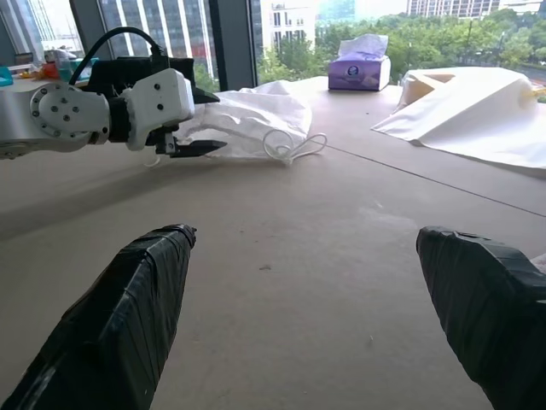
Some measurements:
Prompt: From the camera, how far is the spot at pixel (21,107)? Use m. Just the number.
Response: 0.287

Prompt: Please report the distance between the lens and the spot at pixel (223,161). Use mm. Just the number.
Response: 448

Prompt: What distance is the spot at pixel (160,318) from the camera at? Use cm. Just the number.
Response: 7.5

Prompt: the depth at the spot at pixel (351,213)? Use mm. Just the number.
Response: 312

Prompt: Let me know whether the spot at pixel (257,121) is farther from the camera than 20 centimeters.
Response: yes

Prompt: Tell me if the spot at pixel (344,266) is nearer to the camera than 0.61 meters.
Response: yes

